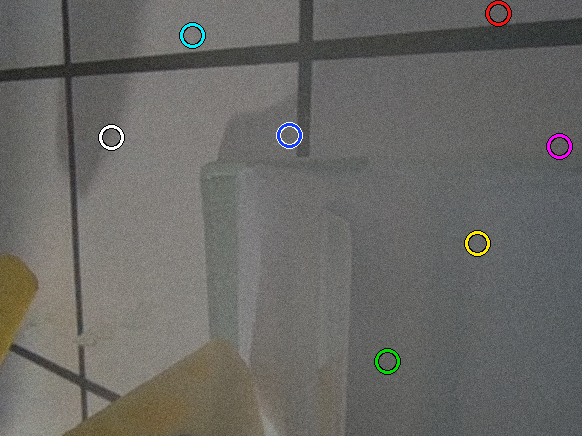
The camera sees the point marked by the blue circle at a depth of 6.1 inches.
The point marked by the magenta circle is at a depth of 4.4 inches.
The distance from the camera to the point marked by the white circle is 8.1 inches.
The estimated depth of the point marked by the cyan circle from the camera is 6.9 inches.
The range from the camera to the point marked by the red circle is 4.7 inches.
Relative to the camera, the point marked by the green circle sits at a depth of 4.8 inches.
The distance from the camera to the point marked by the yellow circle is 4.3 inches.
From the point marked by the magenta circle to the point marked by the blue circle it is 2.4 inches.
